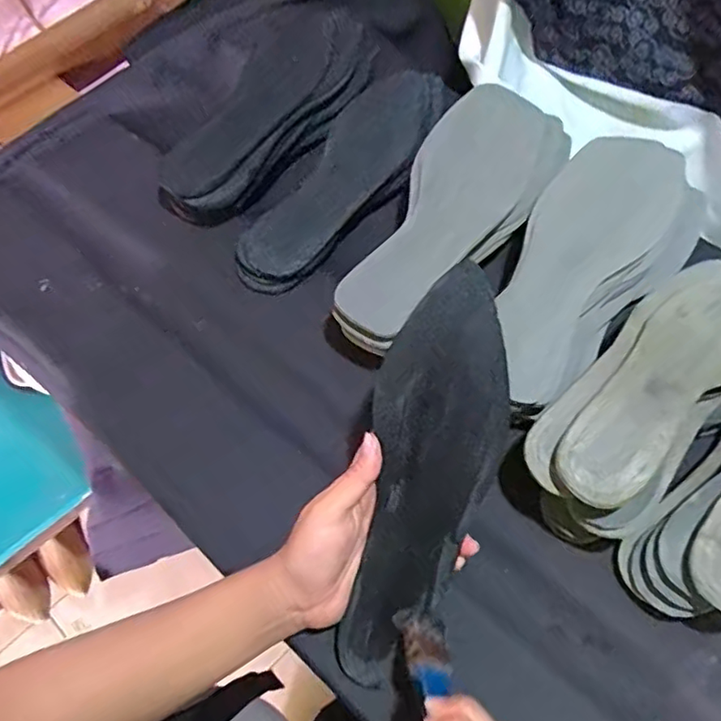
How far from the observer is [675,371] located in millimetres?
386

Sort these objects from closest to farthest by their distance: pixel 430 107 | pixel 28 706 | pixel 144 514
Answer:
pixel 28 706
pixel 430 107
pixel 144 514

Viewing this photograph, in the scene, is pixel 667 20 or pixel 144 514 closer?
pixel 667 20

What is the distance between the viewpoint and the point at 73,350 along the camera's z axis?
51.9 cm

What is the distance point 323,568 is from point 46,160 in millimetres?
479

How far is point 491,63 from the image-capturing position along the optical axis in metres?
0.629

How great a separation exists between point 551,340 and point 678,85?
411 millimetres

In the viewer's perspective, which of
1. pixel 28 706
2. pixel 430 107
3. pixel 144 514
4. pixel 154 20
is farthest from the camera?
pixel 144 514

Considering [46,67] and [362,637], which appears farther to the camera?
[46,67]

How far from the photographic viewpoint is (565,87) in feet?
2.238

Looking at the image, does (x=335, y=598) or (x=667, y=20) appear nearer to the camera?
(x=335, y=598)

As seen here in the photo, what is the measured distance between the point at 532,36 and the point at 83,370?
567mm

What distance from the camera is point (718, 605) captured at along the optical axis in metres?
0.329

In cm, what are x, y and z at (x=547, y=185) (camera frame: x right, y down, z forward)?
(15.1, -14.0, 47.5)

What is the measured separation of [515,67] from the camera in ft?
2.148

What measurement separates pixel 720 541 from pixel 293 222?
398mm

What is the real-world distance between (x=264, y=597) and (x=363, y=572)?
61 mm

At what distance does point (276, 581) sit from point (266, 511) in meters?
0.189

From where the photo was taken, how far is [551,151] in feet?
1.603

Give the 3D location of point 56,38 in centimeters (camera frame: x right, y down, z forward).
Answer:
(-31.2, -33.1, 64.6)

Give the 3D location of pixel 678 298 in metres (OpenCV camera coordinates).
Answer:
(0.235, -0.045, 0.427)

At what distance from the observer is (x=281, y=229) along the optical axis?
516mm

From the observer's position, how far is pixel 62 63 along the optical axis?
639 millimetres
